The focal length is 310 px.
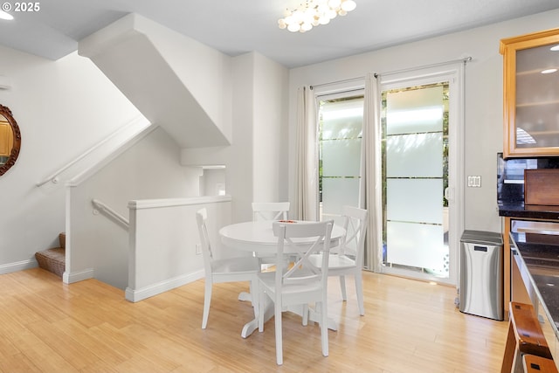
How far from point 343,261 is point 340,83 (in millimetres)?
2358

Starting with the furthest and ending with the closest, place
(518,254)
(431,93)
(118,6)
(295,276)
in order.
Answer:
(431,93) > (118,6) > (295,276) > (518,254)

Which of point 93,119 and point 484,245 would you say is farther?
point 93,119

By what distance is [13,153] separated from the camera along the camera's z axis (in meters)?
3.73

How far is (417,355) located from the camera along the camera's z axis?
204 centimetres

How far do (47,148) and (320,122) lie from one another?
3574 mm

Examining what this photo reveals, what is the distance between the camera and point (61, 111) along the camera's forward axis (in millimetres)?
4160

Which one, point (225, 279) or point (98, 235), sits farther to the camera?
point (98, 235)

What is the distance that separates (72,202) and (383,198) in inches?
138

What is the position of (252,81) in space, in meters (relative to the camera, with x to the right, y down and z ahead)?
(-0.32, -1.26, 3.76)

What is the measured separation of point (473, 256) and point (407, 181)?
1.20 metres

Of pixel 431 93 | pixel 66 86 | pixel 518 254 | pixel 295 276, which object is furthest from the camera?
pixel 66 86

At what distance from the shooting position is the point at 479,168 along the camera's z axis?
123 inches

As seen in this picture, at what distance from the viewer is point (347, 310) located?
2.70 metres

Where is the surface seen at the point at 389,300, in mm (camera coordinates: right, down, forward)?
(1042, 1070, 2943)

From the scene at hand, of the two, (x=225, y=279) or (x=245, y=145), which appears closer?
(x=225, y=279)

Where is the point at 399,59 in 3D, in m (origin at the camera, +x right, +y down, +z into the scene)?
(1.36, -1.44, 3.54)

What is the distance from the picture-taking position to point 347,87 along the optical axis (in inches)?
154

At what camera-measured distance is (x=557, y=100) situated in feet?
8.32

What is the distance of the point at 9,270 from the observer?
373 centimetres

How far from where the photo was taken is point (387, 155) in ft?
12.2

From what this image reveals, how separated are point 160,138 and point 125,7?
1.79 m

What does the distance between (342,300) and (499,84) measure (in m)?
2.56
